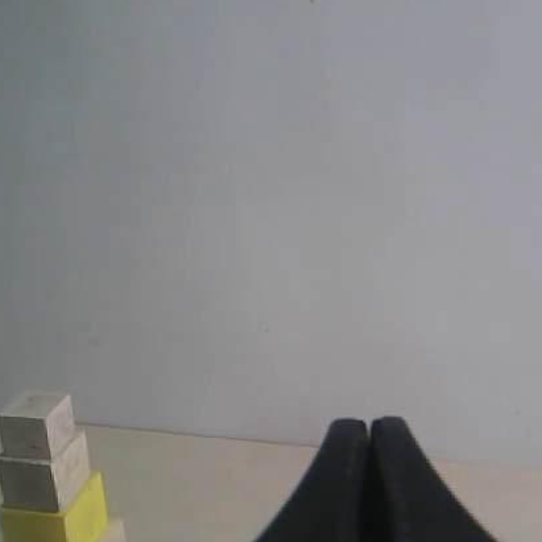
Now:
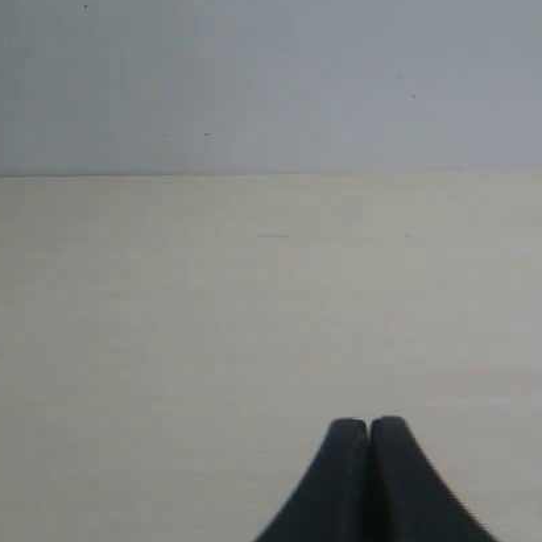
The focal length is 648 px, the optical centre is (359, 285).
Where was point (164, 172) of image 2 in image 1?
[312, 447]
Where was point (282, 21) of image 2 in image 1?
[417, 355]
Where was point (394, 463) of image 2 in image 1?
on the gripper
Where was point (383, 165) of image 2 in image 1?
[492, 463]
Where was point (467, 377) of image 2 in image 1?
out of view
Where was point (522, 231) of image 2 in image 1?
out of view
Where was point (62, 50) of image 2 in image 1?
[251, 360]
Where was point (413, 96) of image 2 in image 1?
[521, 415]
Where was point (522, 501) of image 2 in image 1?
out of view
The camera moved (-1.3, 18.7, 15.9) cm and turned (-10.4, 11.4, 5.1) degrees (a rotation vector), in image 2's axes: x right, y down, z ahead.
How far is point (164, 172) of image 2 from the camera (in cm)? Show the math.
Match in image 1: (312, 447)
Lens distortion: small
Corrected for the turn = (312, 447) rotated by (10.4, -11.4, -5.1) degrees = (192, 338)
Parallax in y = 338 - 172 = 166 px
Pixels from centre = 338 - 285 = 53 px
Depth = (focal length · move down - pixels from centre · move ahead) / parallax = (648 · 18.7 - 53 · 15.9) / 166 = (12117.6 - 842.7) / 166 = 11274.9 / 166 = 67.9 cm
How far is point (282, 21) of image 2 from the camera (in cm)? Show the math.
Match in image 1: (417, 355)
Lens distortion: small
Corrected for the turn = (417, 355) rotated by (10.4, -11.4, -5.1) degrees = (288, 237)
Parallax in y = 237 - 21 = 216 px
Pixels from centre = 237 - 285 = -48 px
Depth = (focal length · move down - pixels from centre · move ahead) / parallax = (648 · 18.7 - (-48) · 15.9) / 216 = (12117.6 - (-763.2)) / 216 = 12880.8 / 216 = 59.6 cm
